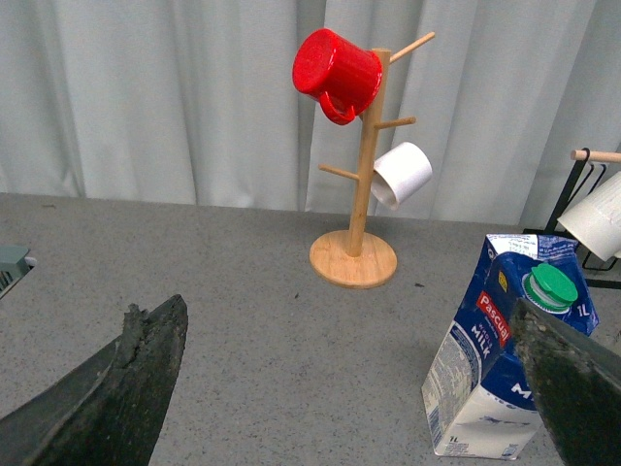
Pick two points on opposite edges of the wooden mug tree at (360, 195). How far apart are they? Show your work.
Actual size ≈ 29.4 cm
Endpoints: (346, 287), (385, 48)
Apparent size = √((385 - 346)² + (287 - 48)²) = 242 px
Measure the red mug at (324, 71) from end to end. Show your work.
Actual size ≈ 9.3 cm
Endpoints: (295, 57), (373, 97)
Apparent size = √((373 - 295)² + (97 - 57)²) = 88 px
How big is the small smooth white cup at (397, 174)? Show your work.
Actual size ≈ 9.0 cm
Endpoints: (375, 194), (422, 152)
Apparent size = √((422 - 375)² + (194 - 152)²) = 63 px
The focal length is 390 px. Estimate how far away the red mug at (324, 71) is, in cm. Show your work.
Distance from the camera = focal length × actual size / apparent size = 390 × 9.3 / 88 = 41.2 cm
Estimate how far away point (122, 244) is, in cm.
58.5
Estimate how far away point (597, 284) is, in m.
0.559
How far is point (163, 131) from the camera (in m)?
0.624
